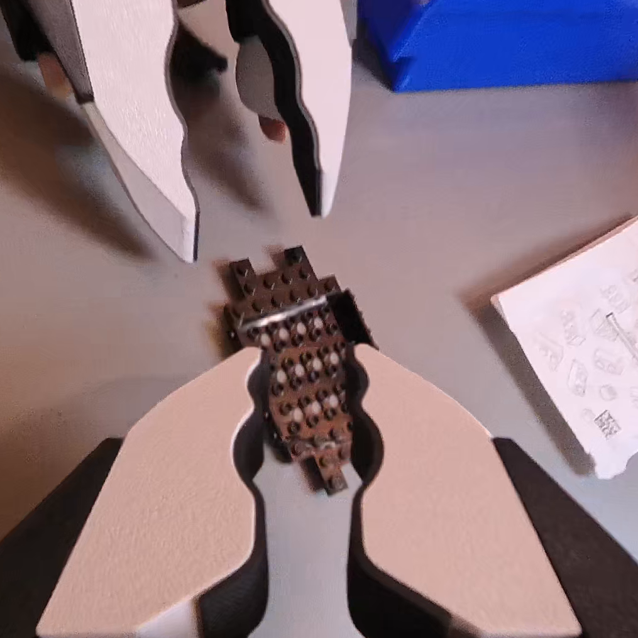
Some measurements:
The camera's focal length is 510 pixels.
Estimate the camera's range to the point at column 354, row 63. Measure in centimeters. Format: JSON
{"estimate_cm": 27.7}
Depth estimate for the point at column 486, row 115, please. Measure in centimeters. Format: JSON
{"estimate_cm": 29.7}
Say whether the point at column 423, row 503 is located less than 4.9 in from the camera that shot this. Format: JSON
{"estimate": true}
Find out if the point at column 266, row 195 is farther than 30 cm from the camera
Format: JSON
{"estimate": false}
